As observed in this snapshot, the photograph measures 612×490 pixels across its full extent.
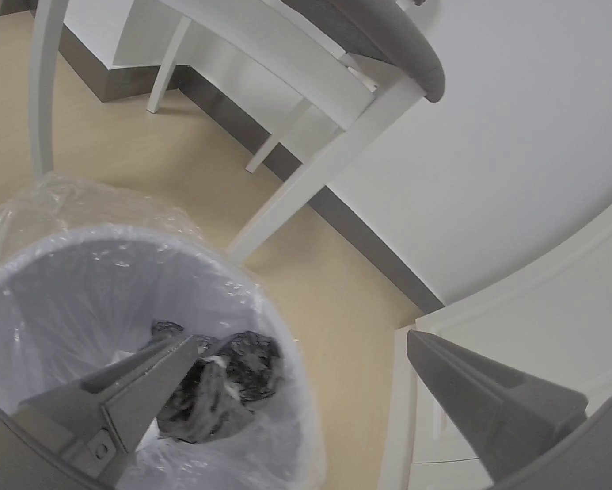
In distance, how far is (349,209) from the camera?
28.95 inches

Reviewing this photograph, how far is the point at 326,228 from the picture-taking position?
29.90 inches

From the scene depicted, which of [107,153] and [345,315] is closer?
[107,153]

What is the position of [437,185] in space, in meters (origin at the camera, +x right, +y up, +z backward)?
(0.391, 0.169, -0.609)

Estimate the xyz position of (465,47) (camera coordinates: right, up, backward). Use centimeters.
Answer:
(39.5, 46.1, -36.3)

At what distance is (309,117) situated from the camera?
0.582 meters

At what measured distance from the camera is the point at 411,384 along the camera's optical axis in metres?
0.534

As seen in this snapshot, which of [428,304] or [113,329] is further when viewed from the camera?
[428,304]

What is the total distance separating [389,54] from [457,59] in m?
0.522

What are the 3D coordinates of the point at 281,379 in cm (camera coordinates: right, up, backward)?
(-1.7, -9.8, -15.5)

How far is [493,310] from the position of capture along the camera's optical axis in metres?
0.467

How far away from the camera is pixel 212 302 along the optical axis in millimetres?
161

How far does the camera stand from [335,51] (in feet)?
1.495

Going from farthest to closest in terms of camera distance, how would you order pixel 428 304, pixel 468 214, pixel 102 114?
pixel 428 304
pixel 468 214
pixel 102 114

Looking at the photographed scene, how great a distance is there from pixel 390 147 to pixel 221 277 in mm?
593

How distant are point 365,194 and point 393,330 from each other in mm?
454

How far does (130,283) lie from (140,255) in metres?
0.028

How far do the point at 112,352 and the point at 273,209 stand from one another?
215mm

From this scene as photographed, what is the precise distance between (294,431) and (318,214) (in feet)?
2.218

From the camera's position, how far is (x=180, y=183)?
44.7 centimetres

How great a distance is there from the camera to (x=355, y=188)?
68.7 cm

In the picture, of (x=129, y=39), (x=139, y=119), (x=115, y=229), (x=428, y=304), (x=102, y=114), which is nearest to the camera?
(x=115, y=229)
